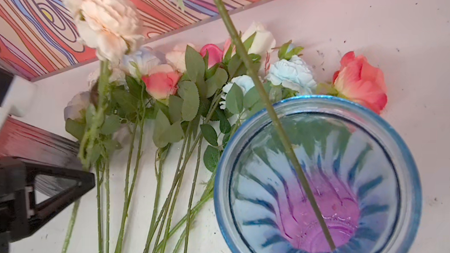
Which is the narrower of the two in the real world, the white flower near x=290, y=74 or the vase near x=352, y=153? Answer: the white flower
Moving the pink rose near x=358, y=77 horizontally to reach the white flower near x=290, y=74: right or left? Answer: left
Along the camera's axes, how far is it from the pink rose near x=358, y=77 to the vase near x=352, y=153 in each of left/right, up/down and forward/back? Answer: left: 102 millimeters; down: 67 millimeters; back: 178 millimeters
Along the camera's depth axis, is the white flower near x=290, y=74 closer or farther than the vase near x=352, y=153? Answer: farther
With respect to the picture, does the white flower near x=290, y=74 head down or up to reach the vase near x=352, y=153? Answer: down
